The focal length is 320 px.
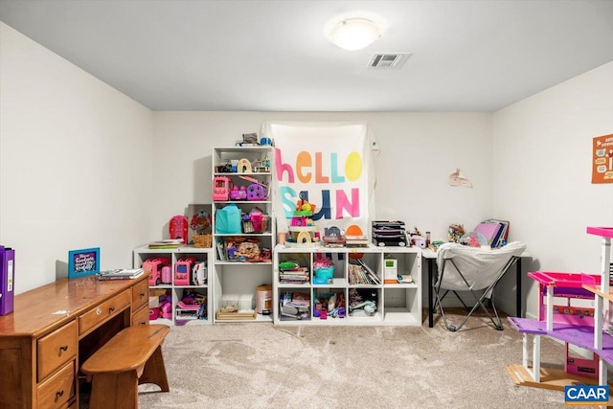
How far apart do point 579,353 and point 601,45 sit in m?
2.43

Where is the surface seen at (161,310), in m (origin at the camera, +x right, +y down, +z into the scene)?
(-1.58, 1.16, 3.49)

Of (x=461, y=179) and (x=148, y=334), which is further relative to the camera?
(x=461, y=179)

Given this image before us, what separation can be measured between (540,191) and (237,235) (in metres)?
3.14

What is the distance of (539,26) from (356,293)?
2848 mm

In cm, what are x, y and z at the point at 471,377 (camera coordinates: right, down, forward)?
(121, 127, 236)

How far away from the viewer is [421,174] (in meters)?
3.96

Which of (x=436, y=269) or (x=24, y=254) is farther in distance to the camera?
(x=436, y=269)

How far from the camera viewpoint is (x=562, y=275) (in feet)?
8.21

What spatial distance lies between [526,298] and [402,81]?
2.63 metres

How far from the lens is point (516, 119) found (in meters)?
3.53

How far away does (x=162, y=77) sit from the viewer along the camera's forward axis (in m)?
2.79

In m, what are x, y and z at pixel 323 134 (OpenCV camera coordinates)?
(0.20, -0.84, 3.87)

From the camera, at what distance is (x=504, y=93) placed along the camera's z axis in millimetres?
3221

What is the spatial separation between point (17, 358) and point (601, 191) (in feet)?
12.8

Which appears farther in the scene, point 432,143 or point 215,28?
point 432,143

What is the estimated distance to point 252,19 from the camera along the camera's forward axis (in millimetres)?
1893

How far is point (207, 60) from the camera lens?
2465 mm

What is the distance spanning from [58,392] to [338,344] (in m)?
2.05

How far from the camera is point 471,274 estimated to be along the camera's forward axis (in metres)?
3.13

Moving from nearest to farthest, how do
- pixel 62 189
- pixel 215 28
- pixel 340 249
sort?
pixel 215 28 → pixel 62 189 → pixel 340 249

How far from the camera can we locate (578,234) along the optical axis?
2797 millimetres

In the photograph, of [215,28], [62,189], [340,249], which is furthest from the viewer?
[340,249]
